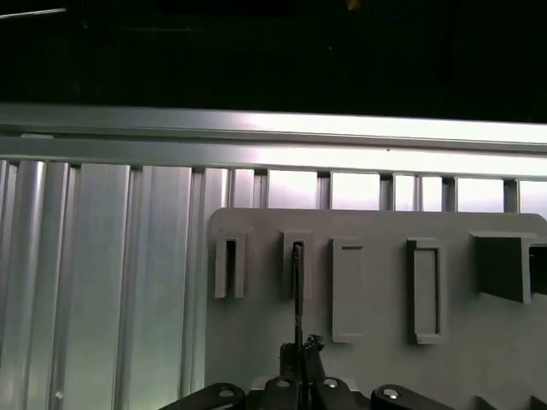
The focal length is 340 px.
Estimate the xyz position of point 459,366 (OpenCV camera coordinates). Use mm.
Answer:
(111, 93, 199)

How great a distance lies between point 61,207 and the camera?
20.8 centimetres

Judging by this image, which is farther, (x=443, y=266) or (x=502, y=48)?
(x=502, y=48)

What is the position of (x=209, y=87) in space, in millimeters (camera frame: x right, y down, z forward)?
(-161, -315, 872)

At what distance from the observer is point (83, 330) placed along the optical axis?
0.204m

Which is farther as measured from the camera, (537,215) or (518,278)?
(537,215)

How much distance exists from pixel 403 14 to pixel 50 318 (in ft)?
3.424

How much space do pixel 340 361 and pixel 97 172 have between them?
0.187 m

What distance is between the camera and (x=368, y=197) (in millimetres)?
210

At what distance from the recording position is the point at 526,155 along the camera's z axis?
214 millimetres

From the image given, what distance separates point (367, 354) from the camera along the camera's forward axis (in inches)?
7.85

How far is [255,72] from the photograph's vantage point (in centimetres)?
87.9

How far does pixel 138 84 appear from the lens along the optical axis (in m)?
0.870

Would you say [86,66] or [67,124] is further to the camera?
[86,66]

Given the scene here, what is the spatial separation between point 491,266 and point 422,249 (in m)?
0.038

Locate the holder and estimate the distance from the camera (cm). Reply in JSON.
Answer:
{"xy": [375, 283], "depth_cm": 20.1}

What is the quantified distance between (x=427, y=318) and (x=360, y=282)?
0.043 meters

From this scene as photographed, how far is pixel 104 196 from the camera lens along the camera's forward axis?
20.8 cm
